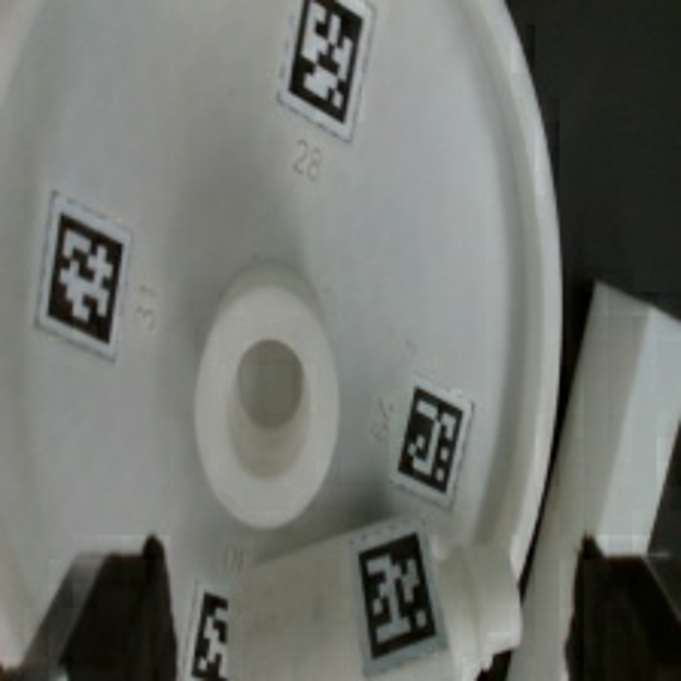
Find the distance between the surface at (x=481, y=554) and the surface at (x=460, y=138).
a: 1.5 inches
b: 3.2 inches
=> b
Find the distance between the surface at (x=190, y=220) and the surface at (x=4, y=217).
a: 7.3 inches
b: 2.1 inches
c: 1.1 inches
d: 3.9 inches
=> b
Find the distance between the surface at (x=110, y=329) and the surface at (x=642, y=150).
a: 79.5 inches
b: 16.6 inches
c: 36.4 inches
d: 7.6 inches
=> d
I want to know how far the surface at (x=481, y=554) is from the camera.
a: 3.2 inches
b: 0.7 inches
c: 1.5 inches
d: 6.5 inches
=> d
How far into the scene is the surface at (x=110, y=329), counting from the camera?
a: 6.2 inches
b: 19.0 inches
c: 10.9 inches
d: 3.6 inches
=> a
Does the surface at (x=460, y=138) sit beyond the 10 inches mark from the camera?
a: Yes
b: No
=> b
